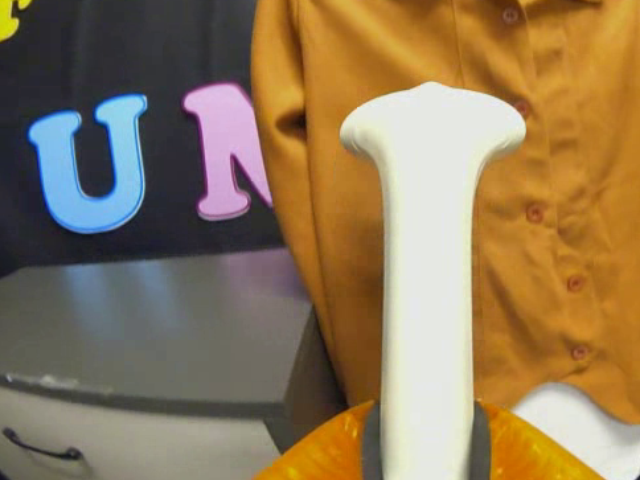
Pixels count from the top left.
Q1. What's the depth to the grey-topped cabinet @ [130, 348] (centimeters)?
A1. 31.0

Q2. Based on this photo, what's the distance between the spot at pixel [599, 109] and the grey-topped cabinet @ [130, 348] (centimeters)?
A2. 45.3

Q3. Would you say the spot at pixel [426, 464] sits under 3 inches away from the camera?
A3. no

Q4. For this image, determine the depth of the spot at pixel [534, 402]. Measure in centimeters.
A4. 35.4

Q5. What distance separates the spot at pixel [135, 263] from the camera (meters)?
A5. 0.539

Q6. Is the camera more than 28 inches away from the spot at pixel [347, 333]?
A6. no

